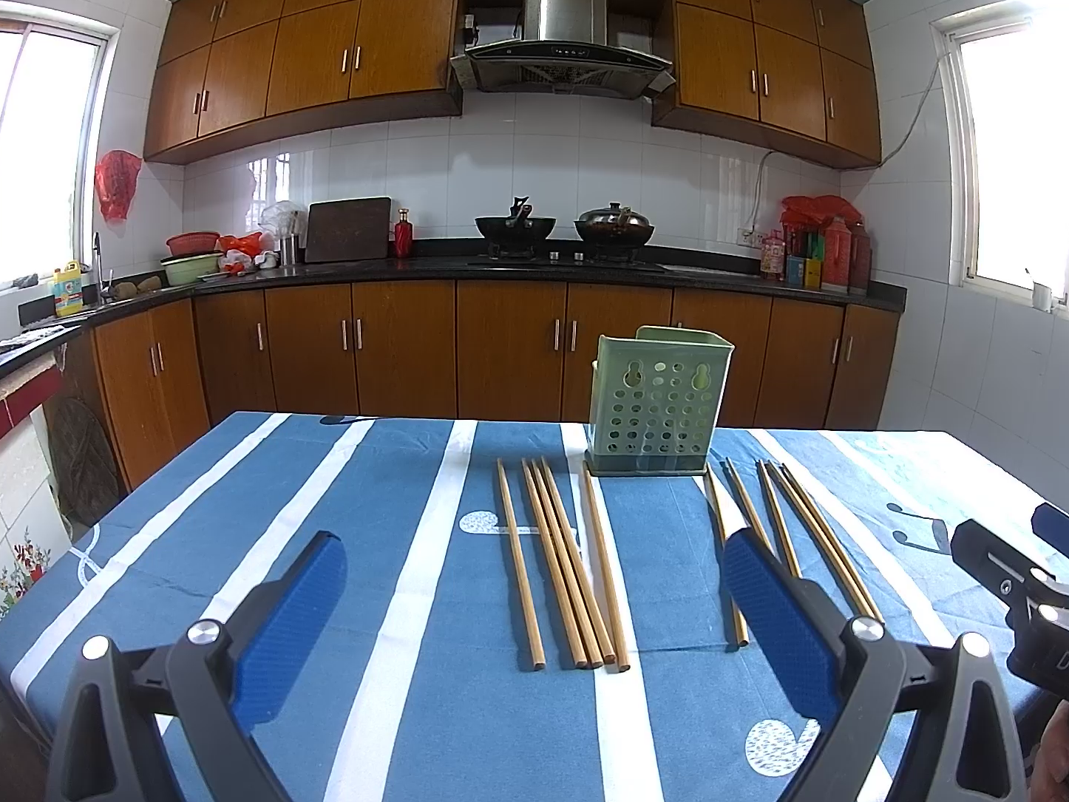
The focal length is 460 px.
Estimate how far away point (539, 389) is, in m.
1.646
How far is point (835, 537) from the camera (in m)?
0.341
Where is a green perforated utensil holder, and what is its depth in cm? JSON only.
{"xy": [656, 383], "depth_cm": 42.4}
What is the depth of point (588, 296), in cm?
152.9
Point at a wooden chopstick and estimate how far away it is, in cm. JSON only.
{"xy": [508, 506], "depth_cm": 39.7}
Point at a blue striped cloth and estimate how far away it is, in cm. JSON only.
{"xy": [442, 763], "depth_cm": 17.1}
